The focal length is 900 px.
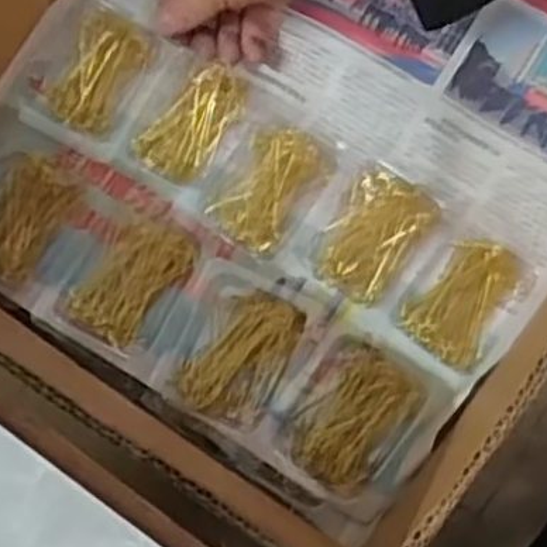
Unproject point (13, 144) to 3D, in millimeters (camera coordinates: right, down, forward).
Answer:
(-154, -78, 556)

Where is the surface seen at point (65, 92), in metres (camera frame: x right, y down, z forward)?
(-0.123, -0.109, 0.550)

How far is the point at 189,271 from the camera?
1.751ft

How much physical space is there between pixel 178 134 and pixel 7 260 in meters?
0.121

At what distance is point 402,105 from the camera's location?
1.776 ft

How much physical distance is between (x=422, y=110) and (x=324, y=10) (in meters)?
0.088

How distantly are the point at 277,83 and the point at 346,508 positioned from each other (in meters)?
0.253

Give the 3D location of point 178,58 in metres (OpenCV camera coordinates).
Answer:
(-0.057, -0.132, 0.555)

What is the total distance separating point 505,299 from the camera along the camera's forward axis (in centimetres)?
50.8

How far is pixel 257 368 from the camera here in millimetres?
521

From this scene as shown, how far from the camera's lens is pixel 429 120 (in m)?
0.538

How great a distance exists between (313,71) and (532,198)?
0.155 metres

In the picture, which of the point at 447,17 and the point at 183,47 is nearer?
the point at 447,17

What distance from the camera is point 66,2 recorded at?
55.0cm

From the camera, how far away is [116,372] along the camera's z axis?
529 mm

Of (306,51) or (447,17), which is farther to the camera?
(306,51)

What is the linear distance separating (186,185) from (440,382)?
18.7 centimetres

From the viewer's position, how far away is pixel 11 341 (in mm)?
498

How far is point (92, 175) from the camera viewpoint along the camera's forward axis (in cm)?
55.9

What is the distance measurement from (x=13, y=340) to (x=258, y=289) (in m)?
0.133
